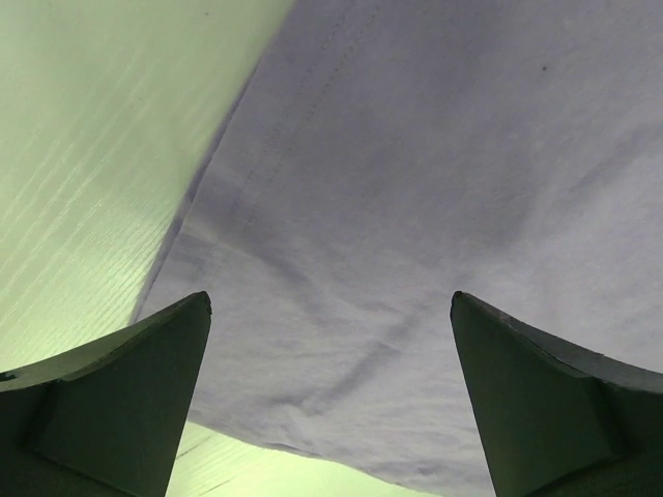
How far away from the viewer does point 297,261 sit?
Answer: Around 0.160 meters.
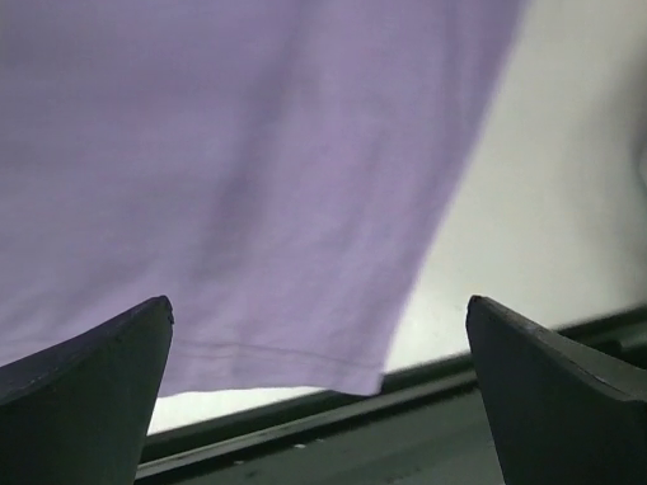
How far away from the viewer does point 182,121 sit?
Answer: Around 0.207 meters.
